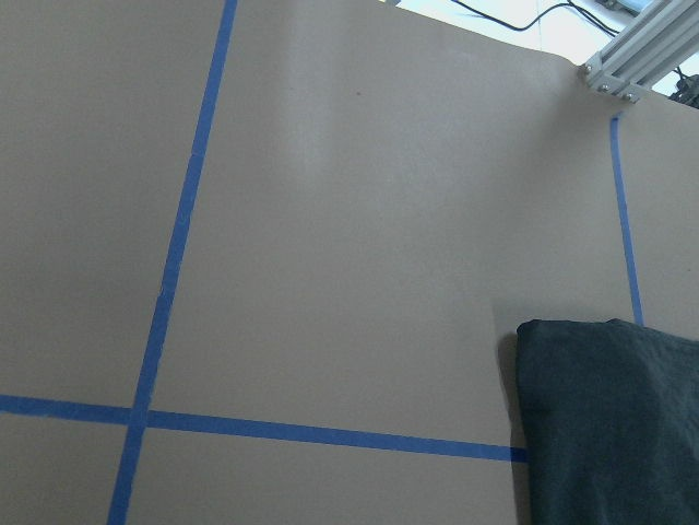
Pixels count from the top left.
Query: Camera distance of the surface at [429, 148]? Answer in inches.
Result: 17.6 in.
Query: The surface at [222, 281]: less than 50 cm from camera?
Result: Yes.
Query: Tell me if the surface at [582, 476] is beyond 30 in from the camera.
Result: No.
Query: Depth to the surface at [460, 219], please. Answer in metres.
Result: 0.432 m.
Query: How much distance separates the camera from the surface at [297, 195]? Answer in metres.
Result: 0.393 m.
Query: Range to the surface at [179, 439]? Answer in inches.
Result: 12.3 in.
